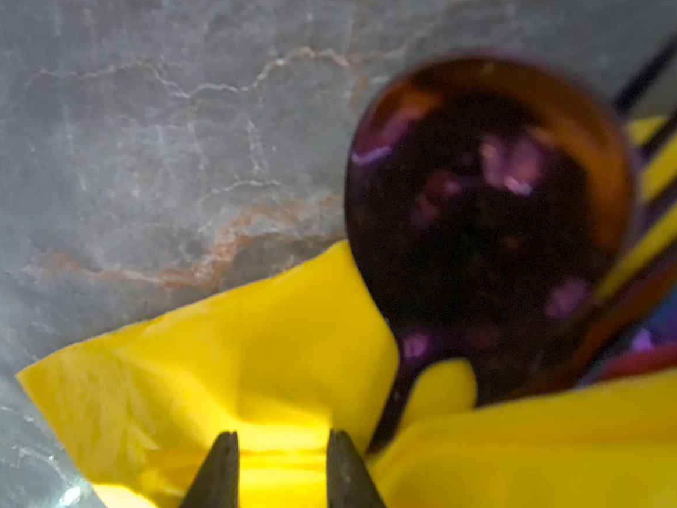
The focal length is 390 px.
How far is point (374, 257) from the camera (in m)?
0.080
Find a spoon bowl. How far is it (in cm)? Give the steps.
Pixel: (485, 197)
Opposite edges: (474, 53), (514, 386)
Size in pixels = sqrt((514 - 474)^2 + (386 - 53)^2) = 335 px
Real size: about 5.8 cm
Depth = focal length * real size / size in pixels = 390 * 5.8 / 335 = 6.8 cm
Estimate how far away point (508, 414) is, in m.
0.074
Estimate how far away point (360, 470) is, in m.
0.076
